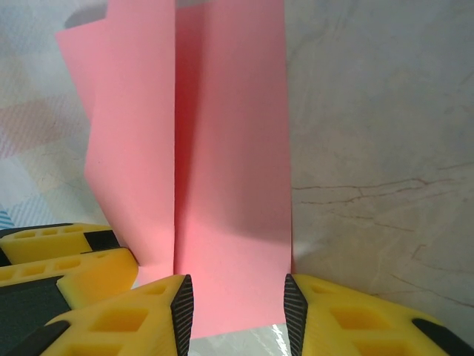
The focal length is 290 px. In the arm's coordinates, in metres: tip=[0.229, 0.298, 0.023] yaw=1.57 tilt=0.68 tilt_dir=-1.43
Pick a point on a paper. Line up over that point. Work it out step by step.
Paper: at (226, 233)
Going straight down, the gripper lands at: (260, 264)
Offset right in the image ≈ -0.015 m
Offset up in the image ≈ 0.006 m
Image right, in the arm's axes = (cos(yaw), sin(yaw)) = (cos(1.57), sin(1.57)) = (0.001, 1.000)
Image up, in the arm's axes = (-sin(yaw), cos(yaw)) = (-1.000, 0.001)
Move = offset right × image right + offset up × image up = -0.015 × (0.001, 1.000) + 0.006 × (-1.000, 0.001) = (-0.006, -0.015) m
New position = tip + move = (0.229, 0.298) + (-0.006, -0.015) = (0.223, 0.283) m
Distance to move = √((-0.006)² + (-0.015)²) = 0.016 m
Already lined up (within 0.02 m)? 0.016 < 0.02, so yes
